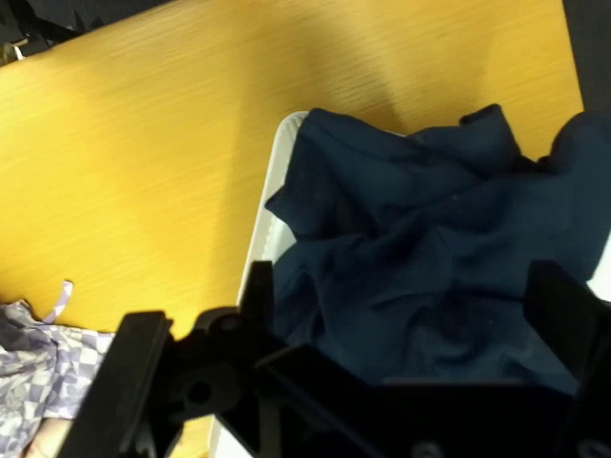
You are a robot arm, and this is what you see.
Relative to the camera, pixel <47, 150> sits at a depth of 41.1 cm.
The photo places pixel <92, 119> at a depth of 40.5 cm.
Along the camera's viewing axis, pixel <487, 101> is 41.1 cm out.
